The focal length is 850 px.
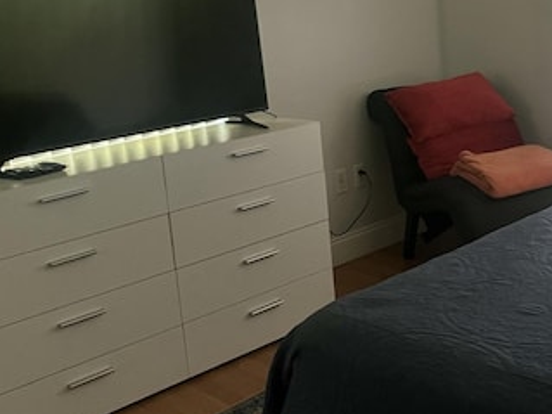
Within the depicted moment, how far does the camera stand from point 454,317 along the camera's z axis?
5.72 feet

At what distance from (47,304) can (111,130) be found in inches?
25.0

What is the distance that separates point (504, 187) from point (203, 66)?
1303 millimetres

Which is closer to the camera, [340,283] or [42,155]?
[42,155]

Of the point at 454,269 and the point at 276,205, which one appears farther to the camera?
the point at 276,205

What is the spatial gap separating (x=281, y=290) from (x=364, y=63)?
1.31 metres

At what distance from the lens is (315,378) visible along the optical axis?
1771 millimetres

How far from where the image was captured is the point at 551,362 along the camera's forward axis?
1.52 meters

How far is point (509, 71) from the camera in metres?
4.08

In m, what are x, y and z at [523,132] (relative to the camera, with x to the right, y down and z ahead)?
(1.23, -0.36, 4.10)

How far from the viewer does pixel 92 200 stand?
9.09 ft

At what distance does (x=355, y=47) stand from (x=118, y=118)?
1404mm

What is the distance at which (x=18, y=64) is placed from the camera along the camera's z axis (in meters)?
2.75

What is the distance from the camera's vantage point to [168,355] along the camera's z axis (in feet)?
9.92

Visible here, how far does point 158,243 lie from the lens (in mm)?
2932

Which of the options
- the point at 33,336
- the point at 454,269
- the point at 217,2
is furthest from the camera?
the point at 217,2

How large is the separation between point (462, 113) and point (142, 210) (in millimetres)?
1656

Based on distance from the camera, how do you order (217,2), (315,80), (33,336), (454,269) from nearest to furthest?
1. (454,269)
2. (33,336)
3. (217,2)
4. (315,80)

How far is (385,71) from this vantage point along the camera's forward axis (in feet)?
13.6

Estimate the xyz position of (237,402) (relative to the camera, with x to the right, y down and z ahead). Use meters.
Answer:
(-0.12, 0.64, 2.91)

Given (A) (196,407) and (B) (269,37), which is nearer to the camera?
(A) (196,407)

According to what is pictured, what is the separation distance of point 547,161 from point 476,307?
1.96 meters

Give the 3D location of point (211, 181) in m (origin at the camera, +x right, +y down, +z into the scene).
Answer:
(-0.22, -0.09, 3.03)
